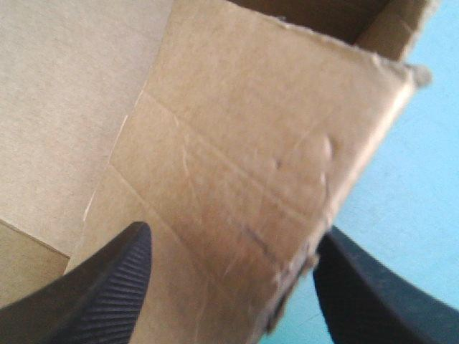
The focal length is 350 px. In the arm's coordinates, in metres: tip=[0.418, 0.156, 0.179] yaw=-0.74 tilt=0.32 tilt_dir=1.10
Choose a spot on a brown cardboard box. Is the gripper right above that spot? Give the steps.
Brown cardboard box: at (251, 143)
Going straight down, the gripper lands at: (232, 248)
Offset right in the picture ~ 0.006 m
Offset up in the picture ~ 0.037 m
Picture right, in the arm's axes = (cos(yaw), sin(yaw)) = (cos(-0.74), sin(-0.74)) = (0.738, -0.674)
Picture up, in the arm's axes = (-sin(yaw), cos(yaw)) = (0.674, 0.738)
Move = offset right * picture right + offset up * picture up = 0.006 * (0.738, -0.674) + 0.037 * (0.674, 0.738) = (0.029, 0.023) m
Goal = tip + move = (0.418, 0.156) + (0.029, 0.023) = (0.447, 0.179) m
Length of the move = sqrt(0.029**2 + 0.023**2) = 0.037 m
Lined up (within 0.02 m)? 0.037 >= 0.02, so no
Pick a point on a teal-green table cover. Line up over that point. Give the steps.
Teal-green table cover: at (423, 180)
Going straight down, the gripper lands at: (232, 248)
Offset right in the picture ~ 0.104 m
Offset up in the picture ~ 0.015 m
Picture right, in the arm's axes = (cos(yaw), sin(yaw)) = (cos(-0.74), sin(-0.74)) = (0.738, -0.674)
Picture up, in the arm's axes = (-sin(yaw), cos(yaw)) = (0.674, 0.738)
Move = offset right * picture right + offset up * picture up = 0.104 * (0.738, -0.674) + 0.015 * (0.674, 0.738) = (0.087, -0.059) m
Goal = tip + move = (0.418, 0.156) + (0.087, -0.059) = (0.505, 0.097) m
Length of the move = sqrt(0.087**2 + (-0.059)**2) = 0.105 m
Lined up to begin with (within 0.02 m)? 0.105 >= 0.02, so no
